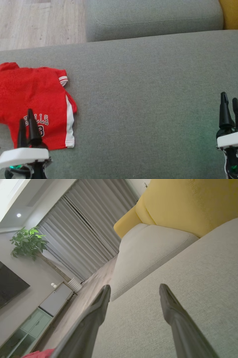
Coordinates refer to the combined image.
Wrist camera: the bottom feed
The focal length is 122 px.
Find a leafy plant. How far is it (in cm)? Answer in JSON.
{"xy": [27, 242], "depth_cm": 263.6}
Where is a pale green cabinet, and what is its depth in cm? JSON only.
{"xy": [39, 318], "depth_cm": 199.2}
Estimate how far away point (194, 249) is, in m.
0.396
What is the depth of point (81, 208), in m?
3.171
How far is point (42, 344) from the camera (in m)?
1.967
